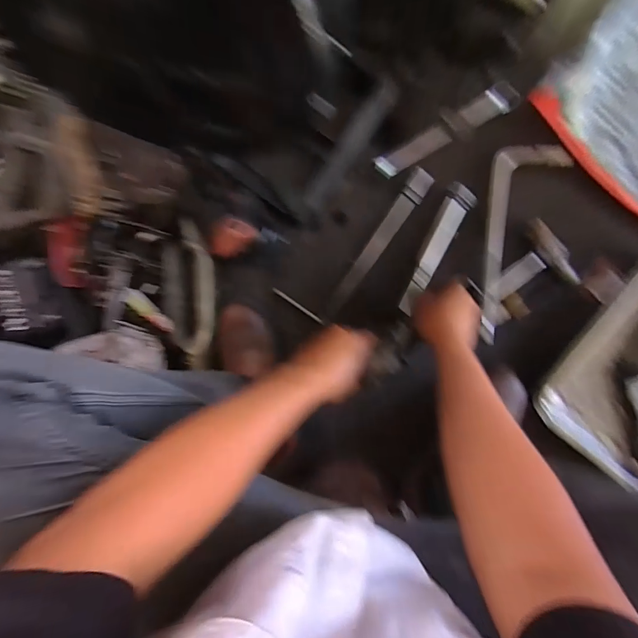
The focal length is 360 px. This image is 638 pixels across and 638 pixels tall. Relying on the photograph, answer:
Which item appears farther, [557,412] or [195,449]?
[557,412]

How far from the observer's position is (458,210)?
589 millimetres

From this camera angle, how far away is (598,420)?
0.608 metres

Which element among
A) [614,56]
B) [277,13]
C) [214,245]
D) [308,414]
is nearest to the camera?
[308,414]

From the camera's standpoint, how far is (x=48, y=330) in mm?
575

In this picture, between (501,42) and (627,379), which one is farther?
(627,379)

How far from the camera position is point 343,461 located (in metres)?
0.616

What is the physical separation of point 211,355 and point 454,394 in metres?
0.392

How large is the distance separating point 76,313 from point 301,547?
1.796ft

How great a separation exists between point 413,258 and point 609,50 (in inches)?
16.59

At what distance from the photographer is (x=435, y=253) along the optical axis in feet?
1.957

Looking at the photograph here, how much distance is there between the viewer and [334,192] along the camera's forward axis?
2.013ft

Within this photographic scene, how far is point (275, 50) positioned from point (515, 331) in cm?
57.7

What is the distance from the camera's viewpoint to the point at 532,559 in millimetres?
267

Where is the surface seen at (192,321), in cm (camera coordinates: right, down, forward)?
(-21.0, 0.4, 60.0)

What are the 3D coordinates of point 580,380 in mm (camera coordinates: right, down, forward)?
(442, 105, 612)

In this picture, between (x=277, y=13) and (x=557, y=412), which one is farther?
(x=557, y=412)

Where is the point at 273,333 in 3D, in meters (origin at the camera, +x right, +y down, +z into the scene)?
(-0.080, 0.025, 0.631)

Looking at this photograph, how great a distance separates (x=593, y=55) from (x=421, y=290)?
427mm

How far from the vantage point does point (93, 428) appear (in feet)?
0.958

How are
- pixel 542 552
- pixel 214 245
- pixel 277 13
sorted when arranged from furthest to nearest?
pixel 277 13, pixel 214 245, pixel 542 552

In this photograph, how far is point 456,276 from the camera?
1.969 feet

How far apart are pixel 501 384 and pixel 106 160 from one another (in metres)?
0.806
